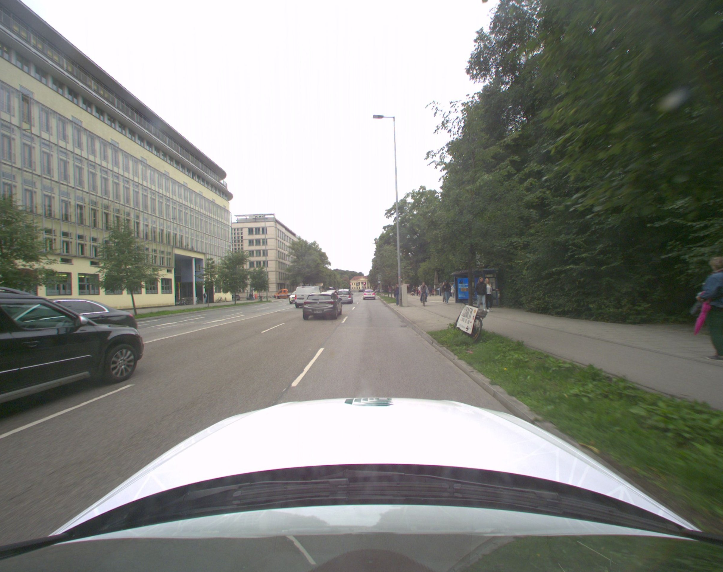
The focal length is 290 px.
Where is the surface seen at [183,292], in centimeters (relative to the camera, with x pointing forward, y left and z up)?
(4728, 2901, -104)

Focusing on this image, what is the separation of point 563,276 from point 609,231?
2.08 m

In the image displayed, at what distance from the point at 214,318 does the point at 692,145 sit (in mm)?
19127

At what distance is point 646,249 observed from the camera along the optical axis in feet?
32.4

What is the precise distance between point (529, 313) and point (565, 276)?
243 cm

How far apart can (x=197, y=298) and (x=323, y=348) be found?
42.8m

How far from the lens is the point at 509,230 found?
24.9 ft

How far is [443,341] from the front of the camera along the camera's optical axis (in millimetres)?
7751

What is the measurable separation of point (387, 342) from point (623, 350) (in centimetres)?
510

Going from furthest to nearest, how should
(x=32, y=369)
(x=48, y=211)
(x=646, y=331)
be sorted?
(x=48, y=211) → (x=646, y=331) → (x=32, y=369)

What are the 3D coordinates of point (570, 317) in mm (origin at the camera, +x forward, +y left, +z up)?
(10540, -7681, -1165)

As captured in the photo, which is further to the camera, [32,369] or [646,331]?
[646,331]

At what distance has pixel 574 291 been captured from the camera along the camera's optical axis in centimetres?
1073

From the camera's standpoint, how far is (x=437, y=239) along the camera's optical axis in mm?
7900

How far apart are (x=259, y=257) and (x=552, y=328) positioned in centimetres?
7999

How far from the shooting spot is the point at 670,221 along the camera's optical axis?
8447 mm

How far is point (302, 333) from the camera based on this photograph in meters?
10.0

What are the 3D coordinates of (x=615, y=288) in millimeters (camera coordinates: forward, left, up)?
(9642, -8561, -69)

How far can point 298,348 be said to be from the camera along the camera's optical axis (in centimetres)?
752

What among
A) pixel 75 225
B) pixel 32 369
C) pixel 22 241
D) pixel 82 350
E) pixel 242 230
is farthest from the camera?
pixel 242 230

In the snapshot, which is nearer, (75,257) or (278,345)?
(278,345)

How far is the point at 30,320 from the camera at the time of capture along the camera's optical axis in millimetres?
3700

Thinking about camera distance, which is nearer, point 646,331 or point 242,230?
point 646,331
